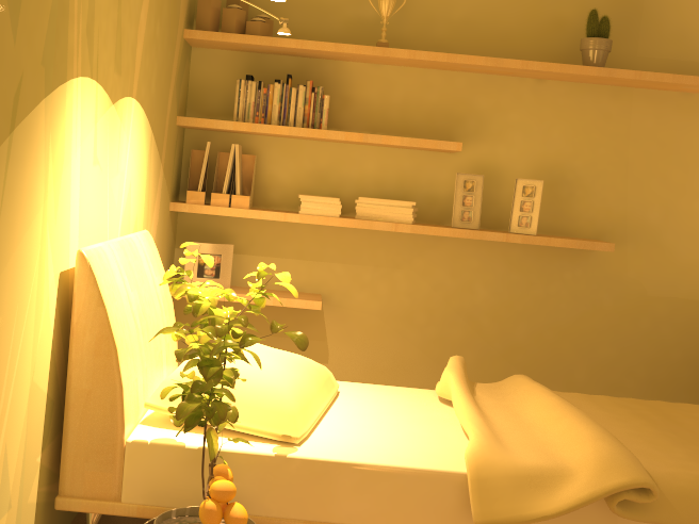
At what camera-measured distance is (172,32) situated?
398 centimetres

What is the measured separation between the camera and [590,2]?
467cm

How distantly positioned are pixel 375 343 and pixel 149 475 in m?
2.32

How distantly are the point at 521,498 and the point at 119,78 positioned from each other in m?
1.78

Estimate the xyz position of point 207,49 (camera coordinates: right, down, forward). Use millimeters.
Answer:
(-701, -1047, 4616)

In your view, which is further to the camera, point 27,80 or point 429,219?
point 429,219

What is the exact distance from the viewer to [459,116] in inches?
185

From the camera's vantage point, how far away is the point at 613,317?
15.8 feet

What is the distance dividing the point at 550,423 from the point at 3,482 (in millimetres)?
1652

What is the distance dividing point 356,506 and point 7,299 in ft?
3.62

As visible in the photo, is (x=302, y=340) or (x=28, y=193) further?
(x=28, y=193)

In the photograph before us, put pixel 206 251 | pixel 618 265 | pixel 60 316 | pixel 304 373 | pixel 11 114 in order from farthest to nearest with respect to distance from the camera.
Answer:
pixel 618 265 → pixel 206 251 → pixel 304 373 → pixel 60 316 → pixel 11 114

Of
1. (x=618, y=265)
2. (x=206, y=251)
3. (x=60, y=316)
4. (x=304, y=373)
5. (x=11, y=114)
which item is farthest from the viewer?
(x=618, y=265)

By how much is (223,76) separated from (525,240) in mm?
1667

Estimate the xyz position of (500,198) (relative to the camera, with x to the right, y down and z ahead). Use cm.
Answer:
(75, -32, 474)

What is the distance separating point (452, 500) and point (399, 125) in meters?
2.47

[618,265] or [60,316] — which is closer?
[60,316]

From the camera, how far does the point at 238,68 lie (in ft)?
15.2

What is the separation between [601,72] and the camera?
4402mm

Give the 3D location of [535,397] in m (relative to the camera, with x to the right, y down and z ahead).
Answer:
(0.63, 0.46, 3.27)

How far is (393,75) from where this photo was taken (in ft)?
15.3

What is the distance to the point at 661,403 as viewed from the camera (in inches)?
143

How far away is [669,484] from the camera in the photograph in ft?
8.53
